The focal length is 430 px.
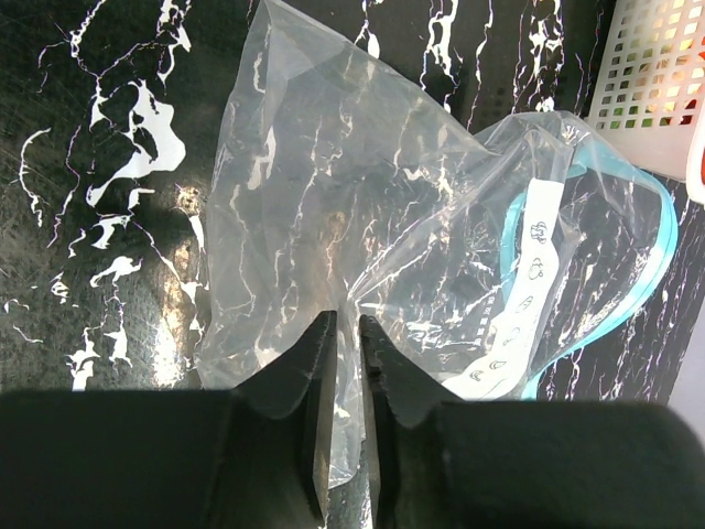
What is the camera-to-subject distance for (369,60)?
0.246 meters

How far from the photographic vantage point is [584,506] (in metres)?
0.029

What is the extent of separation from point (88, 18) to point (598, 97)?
0.376 m

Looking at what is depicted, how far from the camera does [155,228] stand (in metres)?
0.205

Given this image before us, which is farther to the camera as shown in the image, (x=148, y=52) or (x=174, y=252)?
(x=174, y=252)

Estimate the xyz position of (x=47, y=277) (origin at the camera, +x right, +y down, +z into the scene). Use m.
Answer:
(-0.133, 0.004, 0.185)

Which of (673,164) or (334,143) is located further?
(673,164)

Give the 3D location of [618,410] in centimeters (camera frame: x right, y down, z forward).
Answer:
(2.1, 1.1, 3.4)

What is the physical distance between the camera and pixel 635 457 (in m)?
0.031

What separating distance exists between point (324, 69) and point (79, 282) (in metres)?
0.162

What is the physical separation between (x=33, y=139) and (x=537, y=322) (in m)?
0.229

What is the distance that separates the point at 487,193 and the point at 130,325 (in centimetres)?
18.0

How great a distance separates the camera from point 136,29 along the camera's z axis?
181mm

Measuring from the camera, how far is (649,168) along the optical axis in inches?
13.16

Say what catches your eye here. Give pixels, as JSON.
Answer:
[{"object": "zip-top bag", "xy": [364, 209]}]

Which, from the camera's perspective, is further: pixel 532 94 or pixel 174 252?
pixel 532 94

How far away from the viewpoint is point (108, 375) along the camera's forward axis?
0.209 metres

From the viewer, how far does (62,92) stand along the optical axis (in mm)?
172
